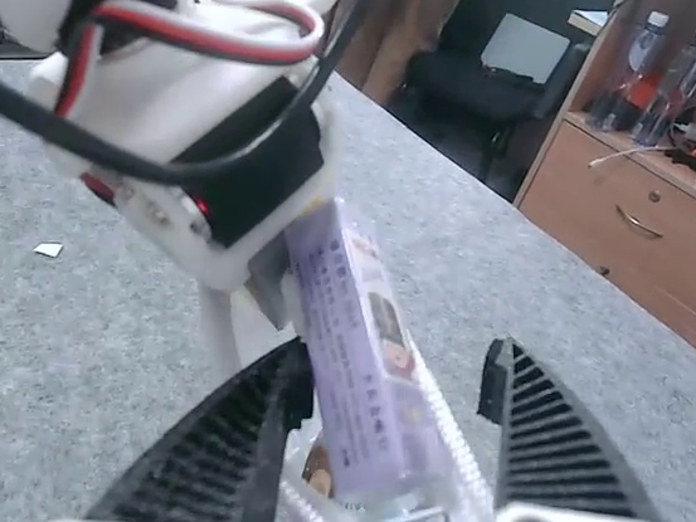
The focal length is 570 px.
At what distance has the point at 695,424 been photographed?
392 mm

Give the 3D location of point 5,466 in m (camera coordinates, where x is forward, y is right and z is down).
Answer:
(0.267, -0.158, 0.095)

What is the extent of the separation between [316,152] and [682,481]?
0.349 metres

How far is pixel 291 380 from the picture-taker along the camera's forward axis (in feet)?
0.391

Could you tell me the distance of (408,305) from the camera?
0.410 m

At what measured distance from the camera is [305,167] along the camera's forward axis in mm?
132

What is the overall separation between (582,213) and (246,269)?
1244 millimetres

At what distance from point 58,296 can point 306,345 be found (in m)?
0.261

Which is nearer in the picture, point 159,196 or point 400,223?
point 159,196

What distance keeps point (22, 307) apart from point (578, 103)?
1.236 meters

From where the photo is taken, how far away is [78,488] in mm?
266

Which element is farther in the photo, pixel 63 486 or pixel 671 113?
pixel 671 113

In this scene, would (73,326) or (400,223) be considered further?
(400,223)

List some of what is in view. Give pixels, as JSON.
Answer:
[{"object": "purple box", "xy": [355, 350]}]

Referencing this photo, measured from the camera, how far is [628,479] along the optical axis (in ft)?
0.286

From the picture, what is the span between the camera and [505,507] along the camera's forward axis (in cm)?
8.2

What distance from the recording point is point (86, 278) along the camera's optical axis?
35.6cm

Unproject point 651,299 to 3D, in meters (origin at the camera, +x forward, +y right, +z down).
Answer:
(1.202, 0.641, 0.082)
